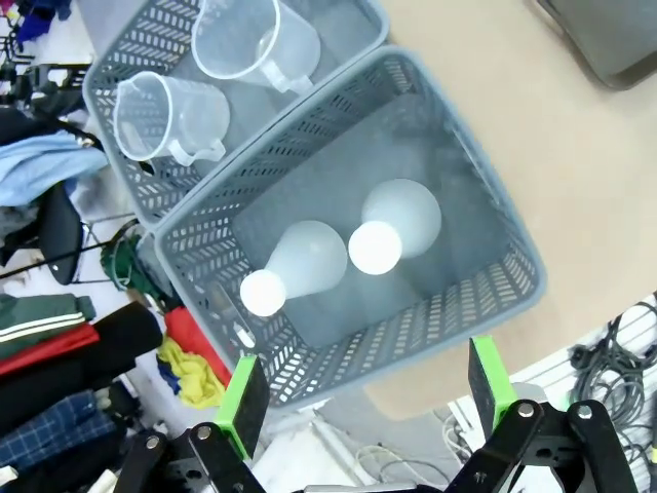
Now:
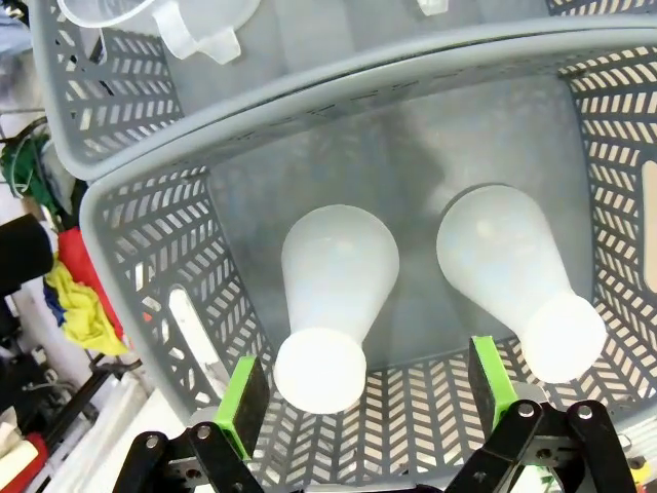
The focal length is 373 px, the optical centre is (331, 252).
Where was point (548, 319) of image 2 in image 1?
[358, 236]
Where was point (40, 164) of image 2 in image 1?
[137, 260]
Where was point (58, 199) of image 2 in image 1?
[158, 286]
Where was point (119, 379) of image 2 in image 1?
hidden
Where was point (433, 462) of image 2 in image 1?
[373, 367]
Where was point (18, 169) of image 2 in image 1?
[119, 267]
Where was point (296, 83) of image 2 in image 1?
[221, 166]
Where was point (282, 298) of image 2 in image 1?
hidden
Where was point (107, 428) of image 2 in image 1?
hidden
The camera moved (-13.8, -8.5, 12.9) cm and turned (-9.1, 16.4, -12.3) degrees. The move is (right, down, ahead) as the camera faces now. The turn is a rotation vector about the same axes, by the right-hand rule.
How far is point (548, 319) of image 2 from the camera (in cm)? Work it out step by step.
Same point in image 1: (358, 236)
Lens distortion: too large to triangulate
Depth ~ 13.2 cm
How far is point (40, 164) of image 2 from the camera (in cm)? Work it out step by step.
Same point in image 1: (137, 260)
Lens distortion: too large to triangulate
Depth ~ 107.9 cm
